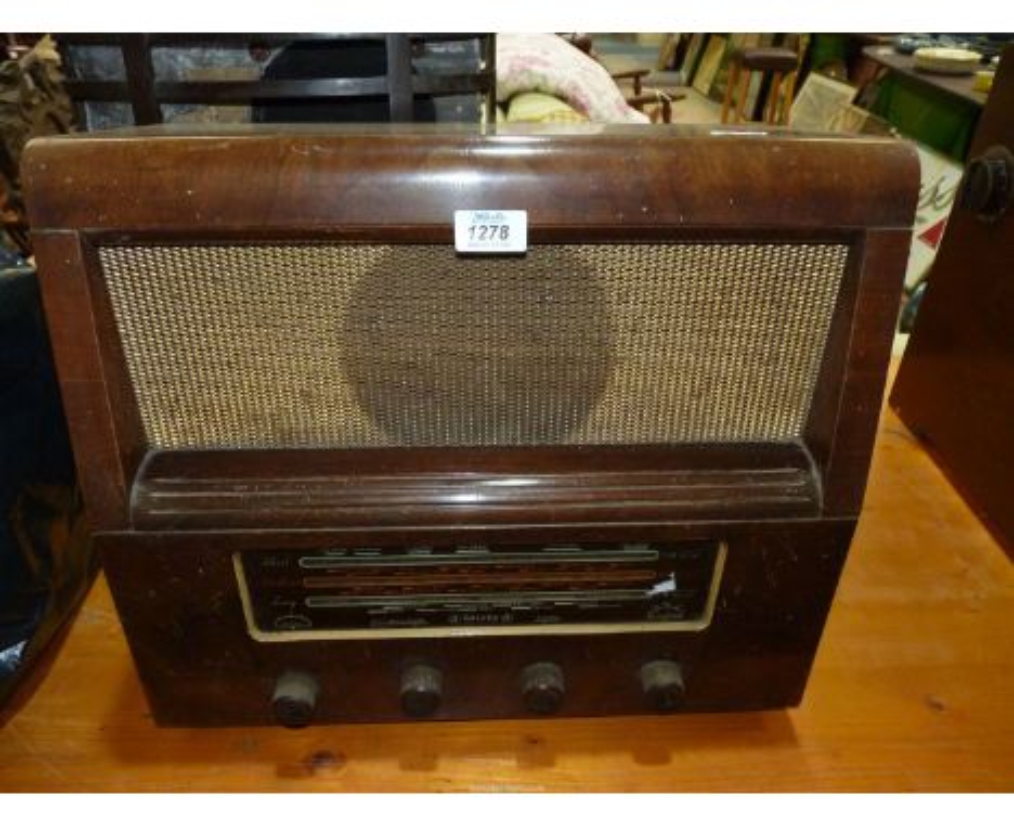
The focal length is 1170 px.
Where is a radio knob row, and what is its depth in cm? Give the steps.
Position in the image: (432, 690)
Edges: (271, 699), (683, 686)
Size in pixels = √((683 − 271)² + (699 − 686)²) = 412 px
True size ≈ 28.0 cm
Depth = focal length × true size ÷ size in pixels = 1170 × 28.0 ÷ 412 = 79.5 cm
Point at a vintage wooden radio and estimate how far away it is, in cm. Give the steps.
Position in the image: (473, 406)
Edges: (70, 412), (876, 406)
Size in pixels = √((876 − 70)² + (412 − 406)²) = 806 px
True size ≈ 50.4 cm
Depth = focal length × true size ÷ size in pixels = 1170 × 50.4 ÷ 806 = 73.2 cm
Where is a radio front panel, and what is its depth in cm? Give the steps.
Position in the image: (477, 590)
Edges: (243, 594), (716, 586)
Size in pixels = √((716 − 243)² + (594 − 586)²) = 473 px
True size ≈ 31.6 cm
Depth = focal length × true size ÷ size in pixels = 1170 × 31.6 ÷ 473 = 78.2 cm
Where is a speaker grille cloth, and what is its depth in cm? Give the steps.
Position in the image: (471, 341)
Edges: (126, 347), (822, 341)
Size in pixels = √((822 − 126)² + (347 − 341)²) = 696 px
True size ≈ 42.6 cm
Depth = focal length × true size ÷ size in pixels = 1170 × 42.6 ÷ 696 = 71.6 cm
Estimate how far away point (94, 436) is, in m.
0.707
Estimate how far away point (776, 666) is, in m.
0.825
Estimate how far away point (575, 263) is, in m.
0.695
